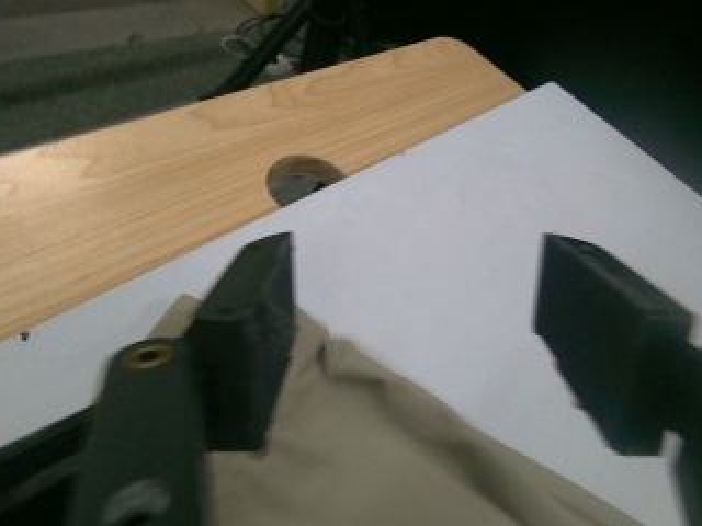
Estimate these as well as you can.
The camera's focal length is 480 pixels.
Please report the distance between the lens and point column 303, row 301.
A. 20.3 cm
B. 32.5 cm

A

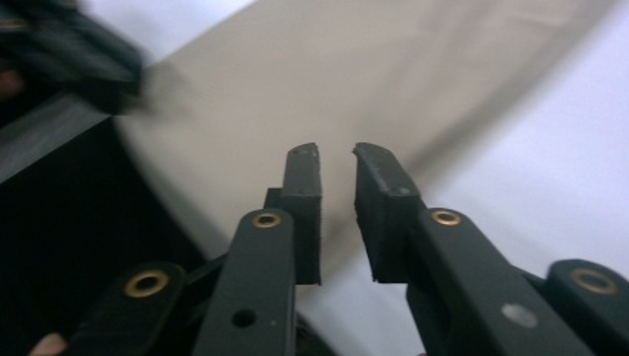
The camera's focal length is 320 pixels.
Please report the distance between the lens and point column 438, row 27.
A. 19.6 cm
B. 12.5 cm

A

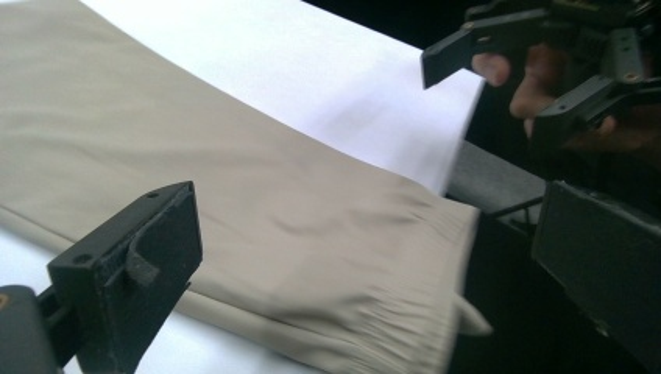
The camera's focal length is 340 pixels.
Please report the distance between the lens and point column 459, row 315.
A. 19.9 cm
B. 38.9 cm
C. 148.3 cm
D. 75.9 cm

A

